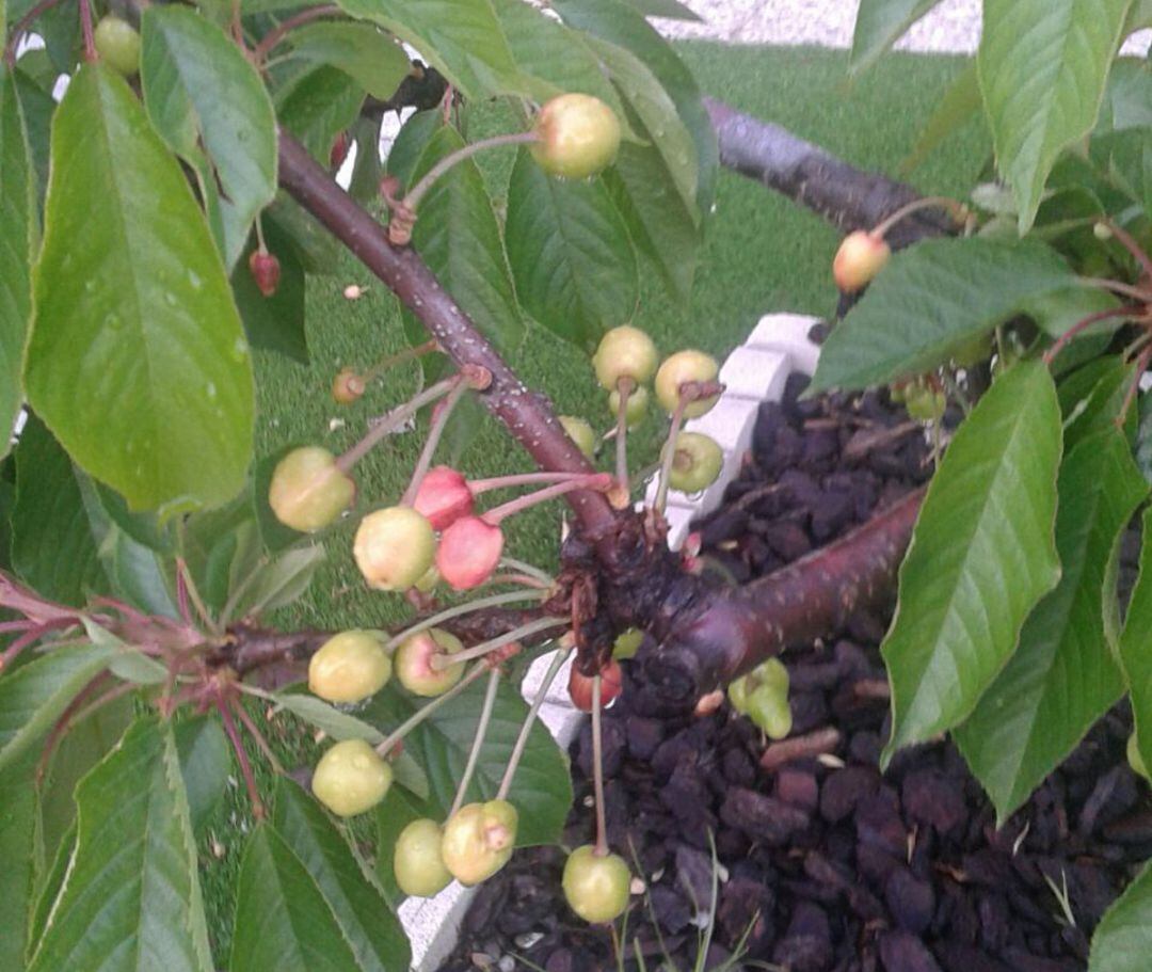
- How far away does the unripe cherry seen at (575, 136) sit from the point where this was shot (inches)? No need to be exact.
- I'd estimate 13 in.
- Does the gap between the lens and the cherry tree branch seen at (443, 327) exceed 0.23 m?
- yep
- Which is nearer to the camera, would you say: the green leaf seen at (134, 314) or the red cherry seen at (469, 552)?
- The green leaf.
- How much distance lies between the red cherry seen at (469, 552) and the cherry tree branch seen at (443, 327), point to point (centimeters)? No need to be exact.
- Approximately 4 cm.
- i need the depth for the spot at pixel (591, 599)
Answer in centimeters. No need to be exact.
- That's 36 cm.
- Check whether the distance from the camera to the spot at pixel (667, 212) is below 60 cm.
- yep
